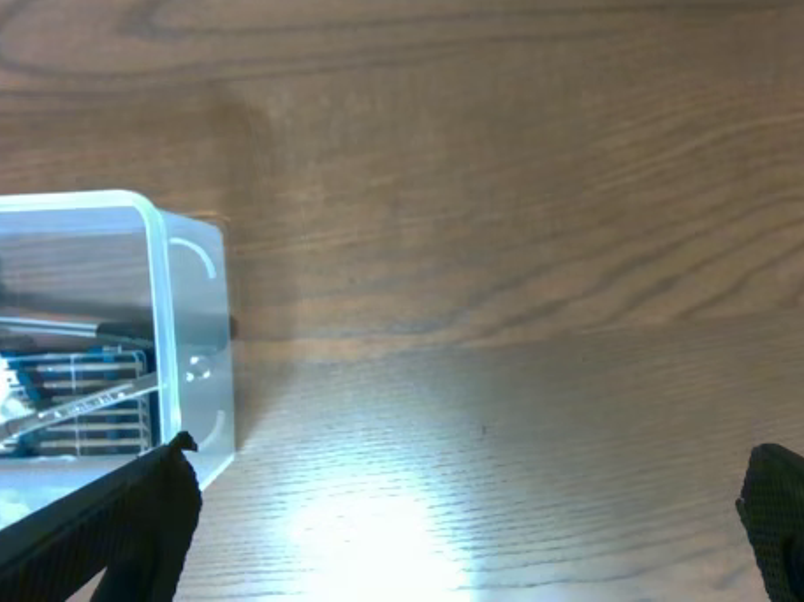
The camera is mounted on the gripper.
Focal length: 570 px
Q1. Looking at the image, is the container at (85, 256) situated on the gripper's left or right?
A1. left

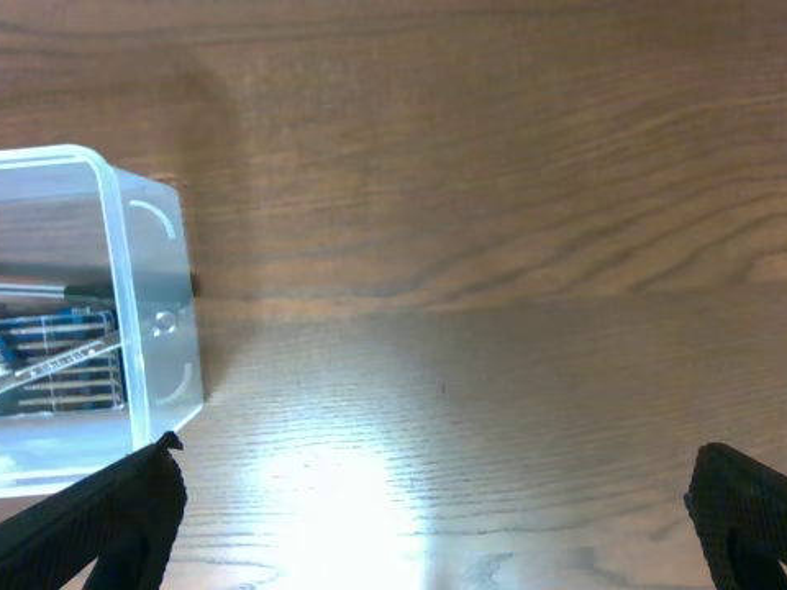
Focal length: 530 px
Q2. Looking at the image, is the container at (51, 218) situated on the gripper's left or right?
A2. left

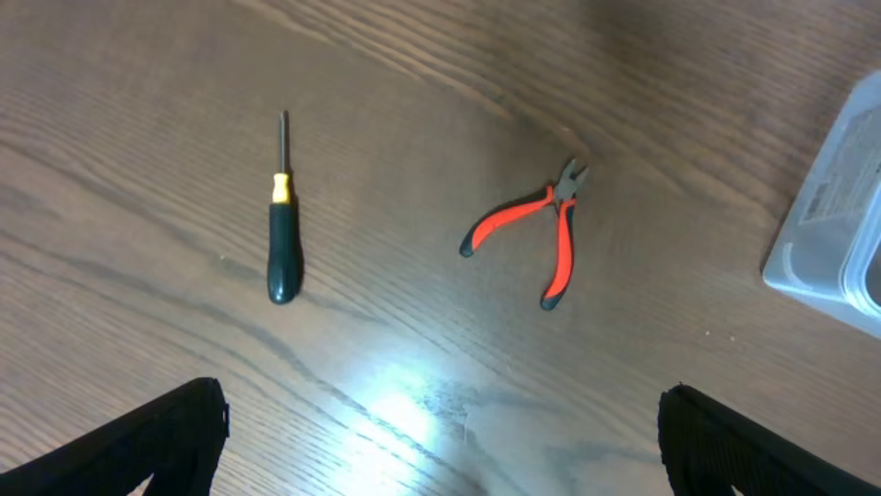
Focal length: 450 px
Q3. Looking at the image, is the screwdriver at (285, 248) situated on the gripper's left or right?
A3. left

